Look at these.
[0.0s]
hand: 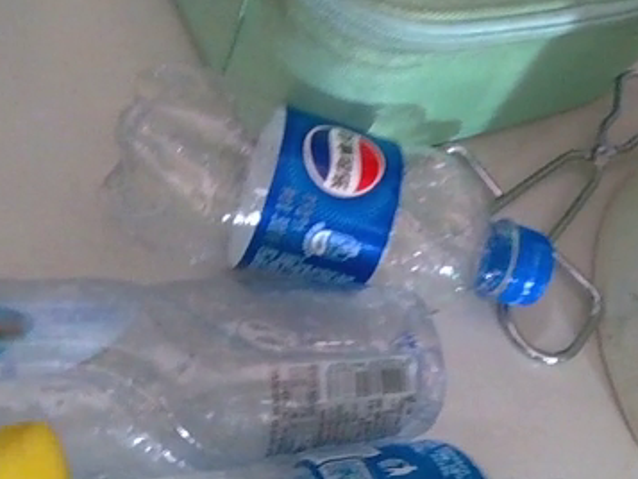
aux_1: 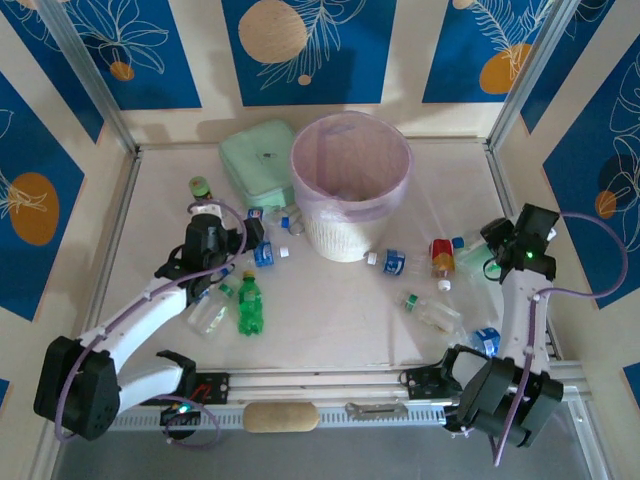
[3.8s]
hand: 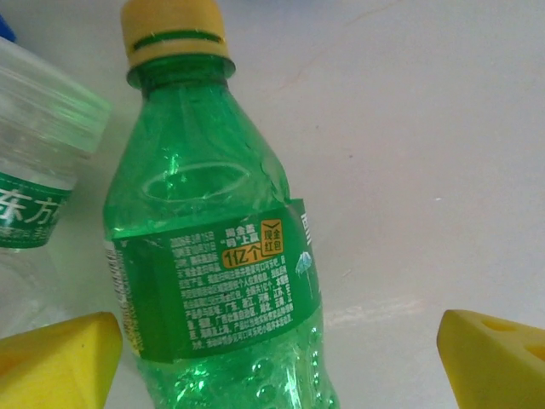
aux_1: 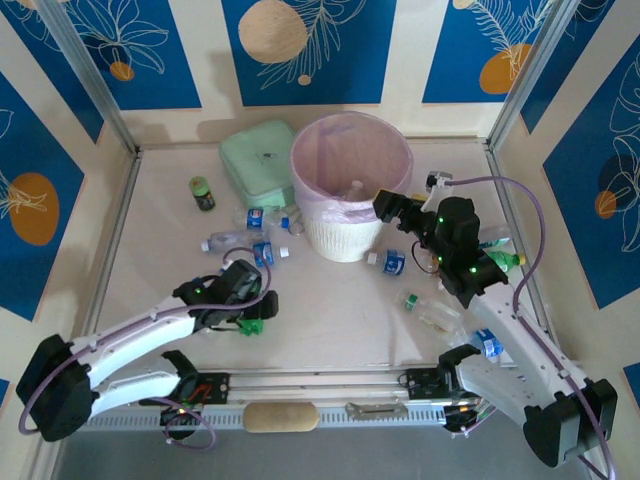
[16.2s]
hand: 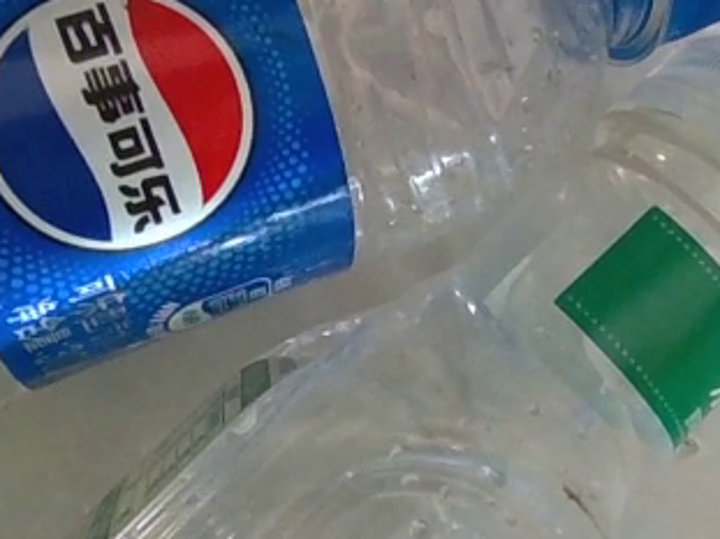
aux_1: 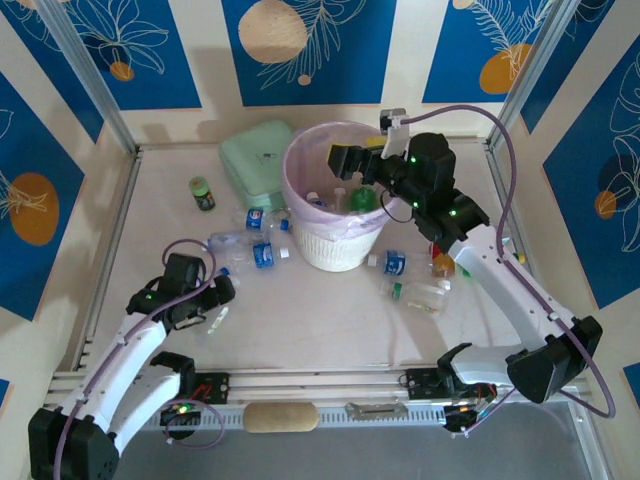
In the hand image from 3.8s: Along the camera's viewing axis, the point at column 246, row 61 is 13.5 cm out.
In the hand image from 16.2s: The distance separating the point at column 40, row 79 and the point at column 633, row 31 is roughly 7.8 cm.
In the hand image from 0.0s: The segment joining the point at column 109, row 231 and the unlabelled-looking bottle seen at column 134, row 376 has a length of 7.8 cm.
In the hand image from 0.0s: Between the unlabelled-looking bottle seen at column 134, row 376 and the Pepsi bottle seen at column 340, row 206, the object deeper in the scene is the Pepsi bottle.
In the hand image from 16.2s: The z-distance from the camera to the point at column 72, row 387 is 14.7 cm.
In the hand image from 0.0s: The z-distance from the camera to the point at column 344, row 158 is 22.0 cm.
